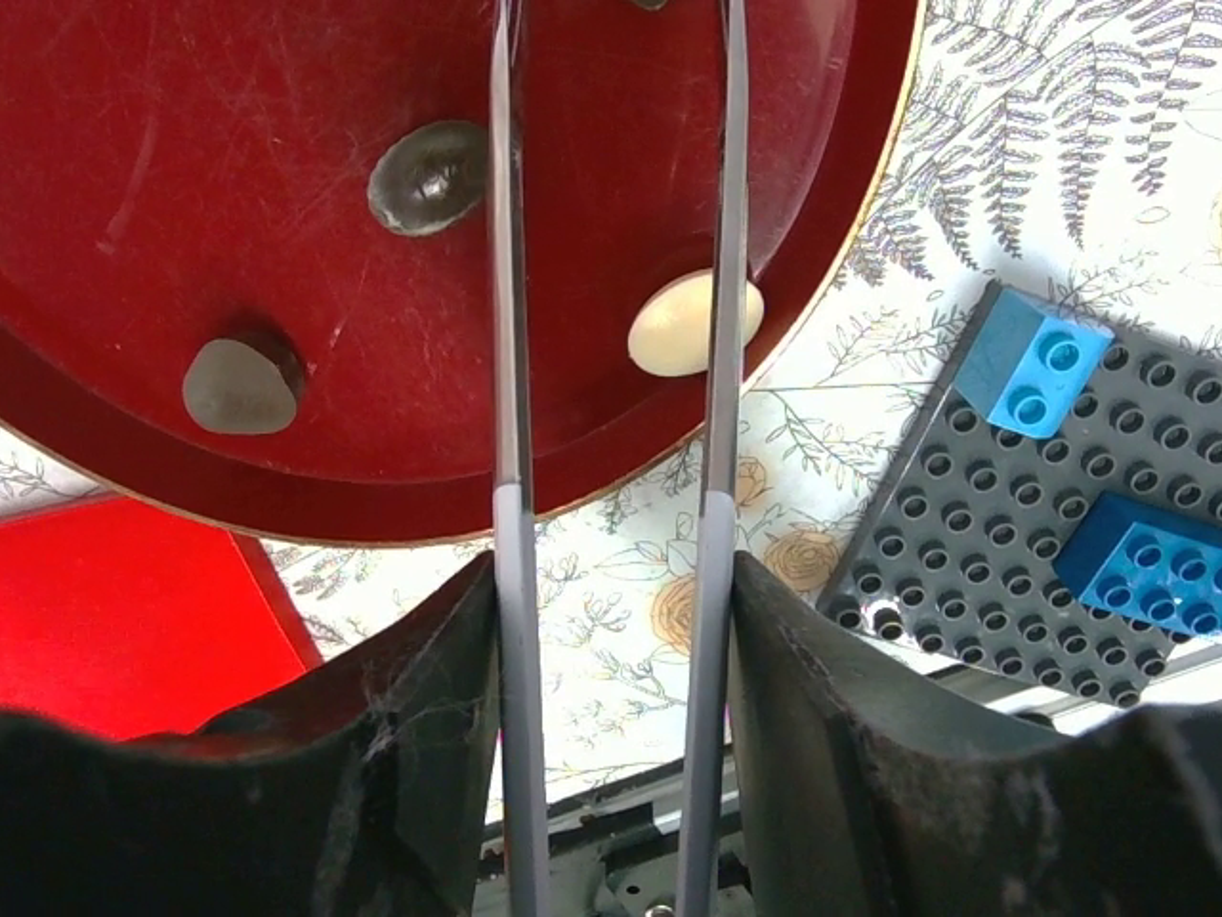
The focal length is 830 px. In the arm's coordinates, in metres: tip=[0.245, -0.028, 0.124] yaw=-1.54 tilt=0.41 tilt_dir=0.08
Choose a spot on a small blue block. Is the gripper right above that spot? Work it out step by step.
Small blue block: at (1159, 568)
Spot straight below the gripper: (627, 354)
Error right in the image ≈ 0.166 m
Error up in the image ≈ -0.061 m
Image right, in the arm's axes = (cos(yaw), sin(yaw)) = (cos(-1.54), sin(-1.54)) = (0.031, -1.000)
Image up, in the arm's axes = (-sin(yaw), cos(yaw)) = (1.000, 0.031)
Move = error right * image right + error up * image up = 0.166 * (0.031, -1.000) + (-0.061) * (1.000, 0.031) = (-0.056, -0.168) m
New position = tip + move = (0.245, -0.028) + (-0.056, -0.168) = (0.189, -0.196) m
Distance to move = sqrt((-0.056)^2 + (-0.168)^2) = 0.177 m
Lined up (within 0.02 m)? 0.177 >= 0.02, so no
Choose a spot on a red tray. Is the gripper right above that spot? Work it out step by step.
Red tray: at (90, 161)
Spot straight below the gripper: (627, 354)
Error right in the image ≈ -0.151 m
Error up in the image ≈ 0.060 m
Image right, in the arm's axes = (cos(yaw), sin(yaw)) = (cos(-1.54), sin(-1.54)) = (0.031, -1.000)
Image up, in the arm's axes = (-sin(yaw), cos(yaw)) = (1.000, 0.031)
Move = error right * image right + error up * image up = -0.151 * (0.031, -1.000) + 0.060 * (1.000, 0.031) = (0.055, 0.153) m
New position = tip + move = (0.245, -0.028) + (0.055, 0.153) = (0.300, 0.125) m
Distance to move = sqrt(0.055^2 + 0.153^2) = 0.163 m
Lined up (within 0.02 m)? 0.163 >= 0.02, so no
